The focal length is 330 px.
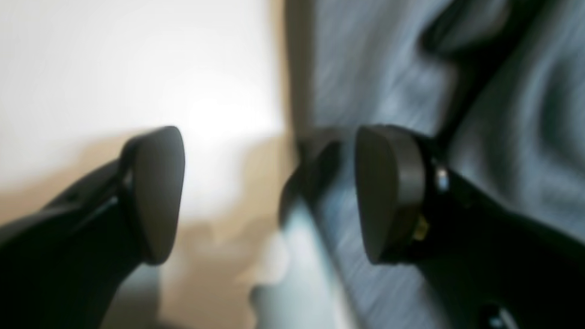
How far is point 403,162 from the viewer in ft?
0.251

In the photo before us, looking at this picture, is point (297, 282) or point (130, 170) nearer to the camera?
point (130, 170)

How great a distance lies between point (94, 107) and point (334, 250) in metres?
0.108

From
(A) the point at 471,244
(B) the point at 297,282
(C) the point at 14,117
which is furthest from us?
(B) the point at 297,282

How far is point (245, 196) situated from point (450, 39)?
0.113 m

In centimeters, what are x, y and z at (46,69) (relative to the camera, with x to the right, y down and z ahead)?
(-8.1, -3.1, 10.3)

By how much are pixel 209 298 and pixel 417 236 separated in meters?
0.087

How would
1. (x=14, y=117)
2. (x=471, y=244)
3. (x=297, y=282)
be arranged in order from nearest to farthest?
(x=471, y=244) → (x=14, y=117) → (x=297, y=282)

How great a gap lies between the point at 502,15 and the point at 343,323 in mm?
157

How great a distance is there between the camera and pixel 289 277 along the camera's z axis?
140mm

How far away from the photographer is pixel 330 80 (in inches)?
5.15

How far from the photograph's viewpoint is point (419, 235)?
0.264 ft

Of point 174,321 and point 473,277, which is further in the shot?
point 174,321

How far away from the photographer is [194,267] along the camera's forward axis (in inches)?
4.94

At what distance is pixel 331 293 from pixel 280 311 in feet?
0.080

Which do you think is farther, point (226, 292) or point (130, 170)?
point (226, 292)

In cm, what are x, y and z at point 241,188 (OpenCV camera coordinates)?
(-2.1, 1.0, 13.1)

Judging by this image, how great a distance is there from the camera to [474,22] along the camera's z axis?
14.9cm

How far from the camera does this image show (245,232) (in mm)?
132

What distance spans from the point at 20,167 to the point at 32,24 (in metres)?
0.047

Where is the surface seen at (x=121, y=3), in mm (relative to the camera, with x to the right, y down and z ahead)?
(-61, -57, 112)

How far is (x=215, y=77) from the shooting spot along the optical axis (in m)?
0.125

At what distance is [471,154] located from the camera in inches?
5.68
